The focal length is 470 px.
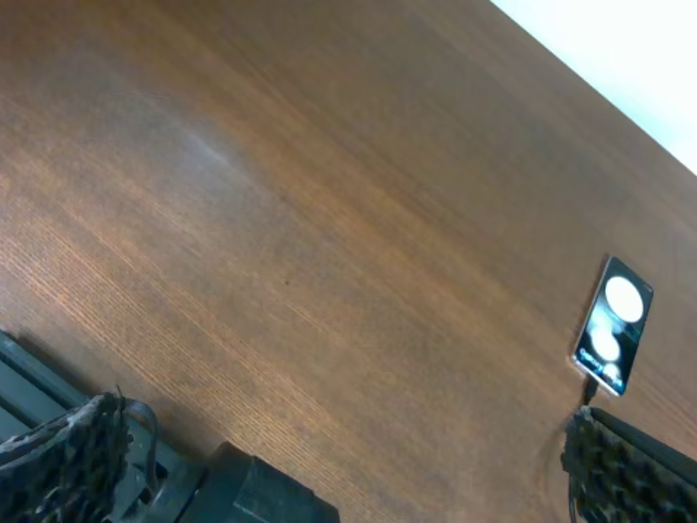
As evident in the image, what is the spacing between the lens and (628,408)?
49.9 centimetres

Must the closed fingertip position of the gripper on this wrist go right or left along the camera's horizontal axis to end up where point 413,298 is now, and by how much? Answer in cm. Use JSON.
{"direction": "right", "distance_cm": 6.2}

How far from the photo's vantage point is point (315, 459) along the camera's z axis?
37.2 cm

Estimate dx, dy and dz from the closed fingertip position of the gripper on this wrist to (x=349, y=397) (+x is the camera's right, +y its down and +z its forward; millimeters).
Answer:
(0, 81, 305)

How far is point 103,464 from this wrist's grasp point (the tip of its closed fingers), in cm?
4.7

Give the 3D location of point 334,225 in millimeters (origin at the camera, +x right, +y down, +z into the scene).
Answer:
(-13, -34, 460)

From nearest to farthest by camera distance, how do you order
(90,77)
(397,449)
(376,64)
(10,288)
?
(10,288)
(397,449)
(90,77)
(376,64)

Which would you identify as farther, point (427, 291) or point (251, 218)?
point (427, 291)

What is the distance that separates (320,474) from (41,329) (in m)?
0.233

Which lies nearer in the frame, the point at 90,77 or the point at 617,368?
the point at 90,77

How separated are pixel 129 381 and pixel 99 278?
84mm

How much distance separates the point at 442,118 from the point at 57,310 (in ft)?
1.476

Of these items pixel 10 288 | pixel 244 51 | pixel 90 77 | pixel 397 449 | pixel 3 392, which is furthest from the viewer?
pixel 244 51

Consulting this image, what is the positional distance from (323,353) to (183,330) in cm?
11.6

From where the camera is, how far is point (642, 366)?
0.530 metres

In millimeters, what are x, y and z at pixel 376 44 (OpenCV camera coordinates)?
(35, -270, 584)

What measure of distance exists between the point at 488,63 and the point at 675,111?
0.296m

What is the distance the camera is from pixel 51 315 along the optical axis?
1.138 feet

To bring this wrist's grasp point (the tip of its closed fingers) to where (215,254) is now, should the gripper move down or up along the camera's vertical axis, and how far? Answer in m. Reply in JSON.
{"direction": "up", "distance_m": 0.039}

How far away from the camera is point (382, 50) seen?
0.583 meters

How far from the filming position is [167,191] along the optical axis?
1.362ft

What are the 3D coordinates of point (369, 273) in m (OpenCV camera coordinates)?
(0.020, 0.012, 0.453)

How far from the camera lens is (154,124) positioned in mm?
436

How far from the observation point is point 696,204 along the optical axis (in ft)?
2.285

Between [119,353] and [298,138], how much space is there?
26.4 cm

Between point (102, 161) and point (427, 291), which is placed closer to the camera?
point (102, 161)

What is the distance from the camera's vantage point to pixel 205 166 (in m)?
0.437
